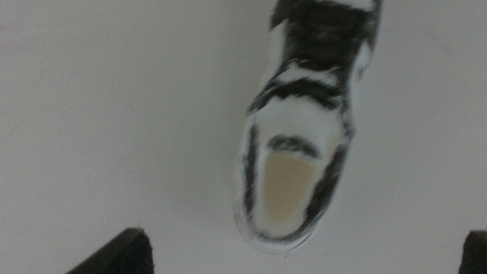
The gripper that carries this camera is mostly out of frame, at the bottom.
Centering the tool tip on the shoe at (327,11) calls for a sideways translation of 1.6 cm right.
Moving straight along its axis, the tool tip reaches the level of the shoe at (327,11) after 13.3 cm.
